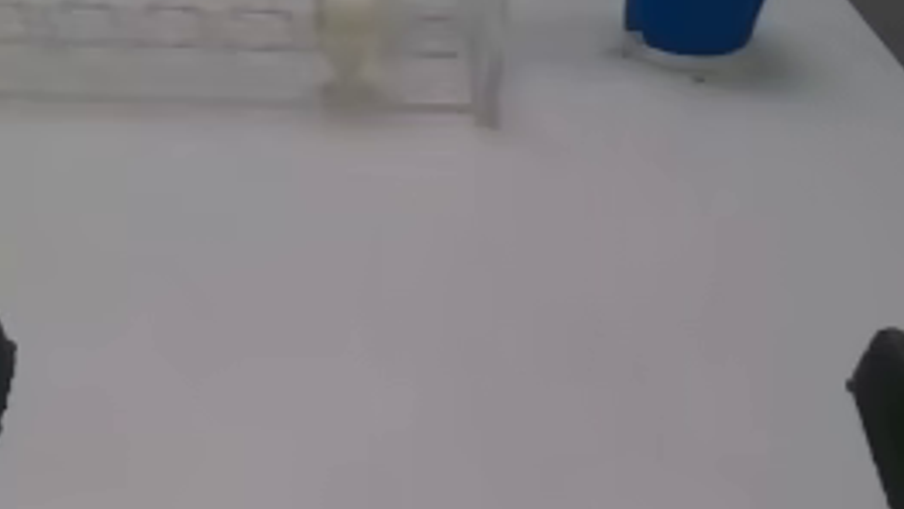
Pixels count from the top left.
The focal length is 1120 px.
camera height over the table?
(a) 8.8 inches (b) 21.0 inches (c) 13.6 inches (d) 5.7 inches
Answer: a
